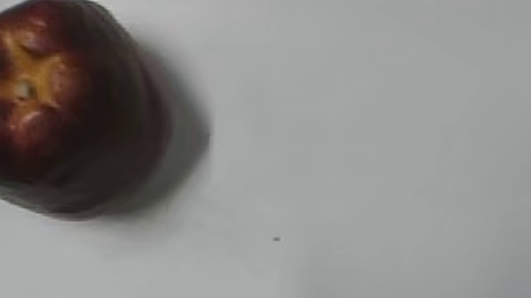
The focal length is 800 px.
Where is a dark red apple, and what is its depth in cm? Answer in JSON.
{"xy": [56, 105], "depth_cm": 23.2}
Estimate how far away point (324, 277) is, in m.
0.296
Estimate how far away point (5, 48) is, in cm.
23.4
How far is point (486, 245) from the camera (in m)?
0.285
